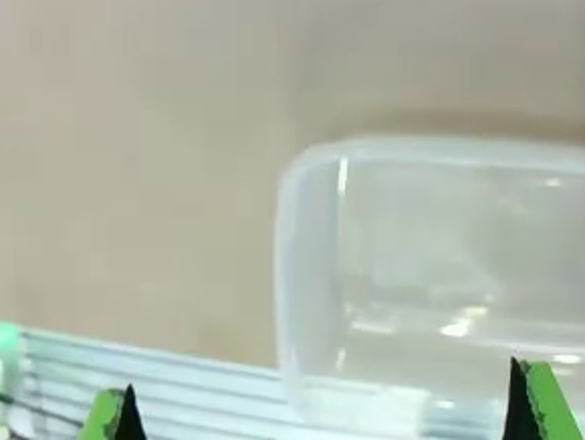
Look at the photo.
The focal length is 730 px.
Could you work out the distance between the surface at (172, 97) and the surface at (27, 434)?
58.7 cm.
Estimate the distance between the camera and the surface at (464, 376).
57.5 cm.
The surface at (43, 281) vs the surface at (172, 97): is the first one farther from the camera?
Yep.
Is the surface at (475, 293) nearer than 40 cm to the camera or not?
Nope.
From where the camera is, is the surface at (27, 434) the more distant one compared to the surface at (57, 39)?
Yep.
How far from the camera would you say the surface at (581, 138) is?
48.5 cm.
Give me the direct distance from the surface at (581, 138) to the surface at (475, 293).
14.4 cm.
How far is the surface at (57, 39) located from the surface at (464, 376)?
42.0 cm.
